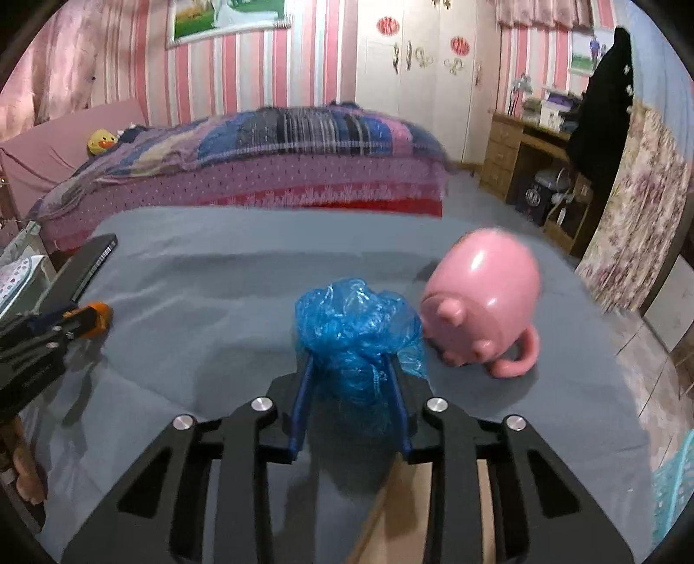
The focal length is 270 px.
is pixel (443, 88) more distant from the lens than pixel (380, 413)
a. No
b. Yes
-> b.
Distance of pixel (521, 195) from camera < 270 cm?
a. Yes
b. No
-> a.
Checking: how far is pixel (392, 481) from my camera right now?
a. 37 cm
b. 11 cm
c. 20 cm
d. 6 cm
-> b.
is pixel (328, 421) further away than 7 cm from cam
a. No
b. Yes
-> b.
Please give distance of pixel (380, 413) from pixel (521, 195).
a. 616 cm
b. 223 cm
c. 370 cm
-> b.
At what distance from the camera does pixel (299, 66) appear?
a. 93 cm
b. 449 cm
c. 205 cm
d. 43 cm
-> c.
